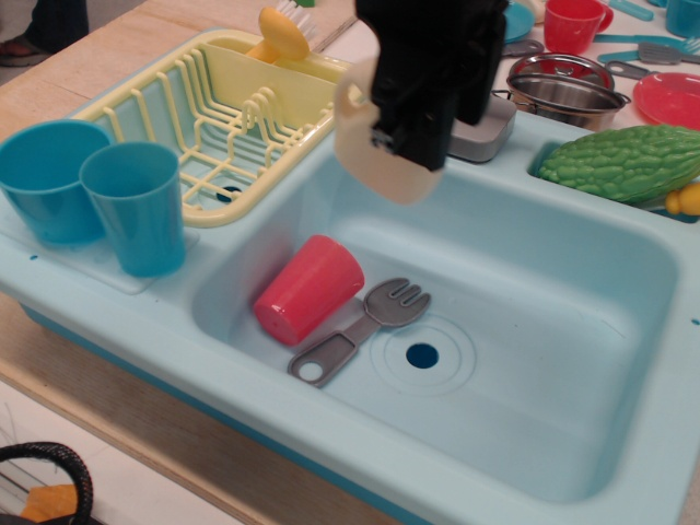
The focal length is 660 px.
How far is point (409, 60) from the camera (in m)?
0.249
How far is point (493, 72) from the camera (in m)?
0.296
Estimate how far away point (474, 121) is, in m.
0.318
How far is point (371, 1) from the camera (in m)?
0.258
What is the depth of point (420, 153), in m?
0.299
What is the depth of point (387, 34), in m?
0.258
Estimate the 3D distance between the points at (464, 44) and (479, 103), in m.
0.056
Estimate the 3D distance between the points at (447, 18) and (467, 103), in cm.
7.3
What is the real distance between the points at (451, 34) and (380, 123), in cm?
4.2
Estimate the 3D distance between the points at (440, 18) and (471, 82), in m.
0.061
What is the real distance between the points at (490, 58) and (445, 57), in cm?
4.4
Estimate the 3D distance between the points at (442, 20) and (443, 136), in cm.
4.8
